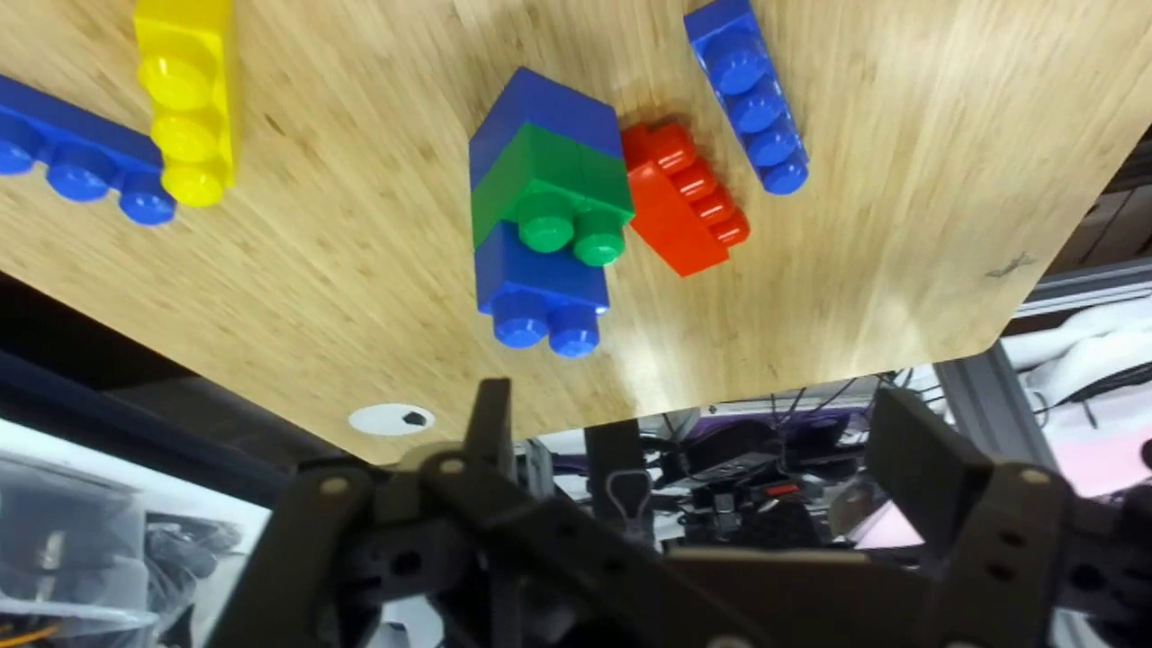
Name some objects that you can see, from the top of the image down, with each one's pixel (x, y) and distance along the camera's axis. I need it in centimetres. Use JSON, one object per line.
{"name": "blue toy block", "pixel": [725, 38], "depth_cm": 31.5}
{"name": "yellow toy block", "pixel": [188, 68], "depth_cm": 26.8}
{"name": "blue toy block", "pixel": [528, 96], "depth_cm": 33.9}
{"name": "blue toy block", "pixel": [86, 155], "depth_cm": 33.8}
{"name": "green toy block", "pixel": [558, 191], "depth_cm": 32.1}
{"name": "red toy block", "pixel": [683, 212], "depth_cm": 41.6}
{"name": "blue toy block", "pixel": [529, 296], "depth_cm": 32.5}
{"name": "clear plastic container", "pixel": [72, 543], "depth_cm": 74.6}

